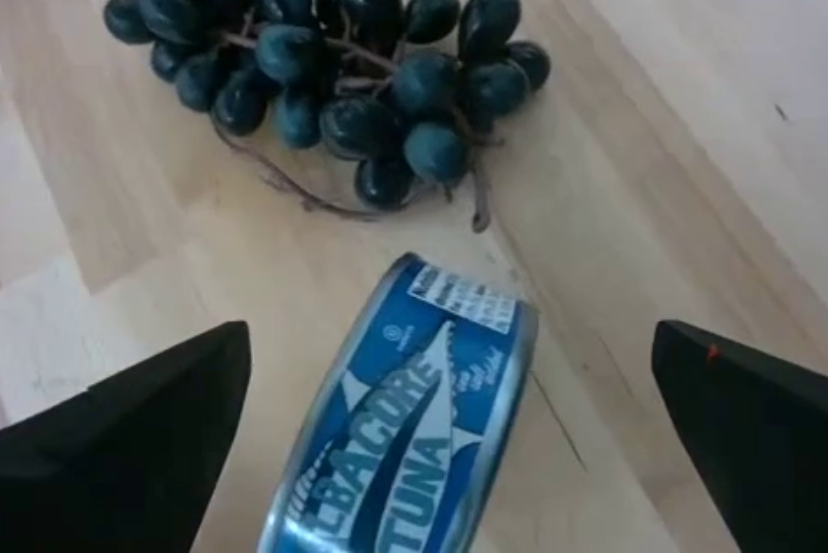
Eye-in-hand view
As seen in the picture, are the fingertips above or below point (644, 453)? above
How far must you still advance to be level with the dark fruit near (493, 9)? 3.2 inches
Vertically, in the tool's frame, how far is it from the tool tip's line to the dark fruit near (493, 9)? up by 2.5 inches
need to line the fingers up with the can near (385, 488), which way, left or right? left
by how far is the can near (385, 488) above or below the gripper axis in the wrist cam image down by 0.6 inches
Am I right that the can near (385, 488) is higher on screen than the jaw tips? no
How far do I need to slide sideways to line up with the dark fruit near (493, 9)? right by 0.6 inches
